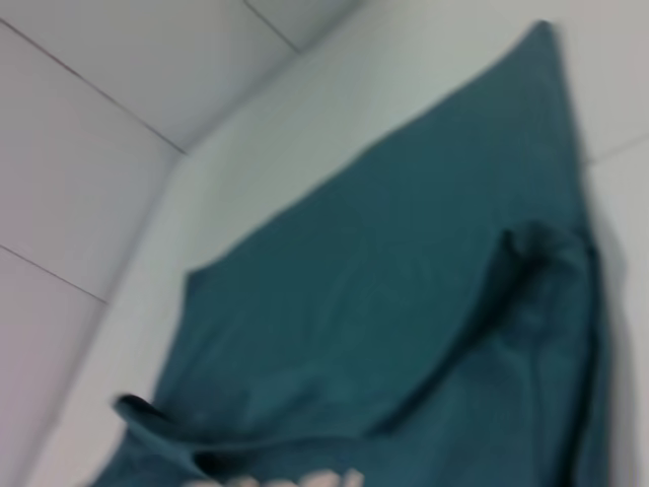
1. What distance separates point (221,239) from the camera?
A) 826 mm B) 410 mm C) 1667 mm D) 203 mm
A
2. Compare the depth of point (358,403) and point (529,72). Which is farther?
A) point (529,72) B) point (358,403)
A
3. Depth to point (128,240), please.
A) 1142 mm B) 544 mm
A
4. Range to point (358,98)?
A) 1541 mm B) 746 mm
B
5. From point (529,72), how far is point (358,403)?
A) 184 mm B) 297 mm C) 479 mm
B
6. Let me know whether point (47,232) is farther from the camera than 1800 mm.
A) Yes B) No
B
7. What's the distance from my viewpoint to point (360,418)?
A) 417 mm B) 1662 mm C) 833 mm
A
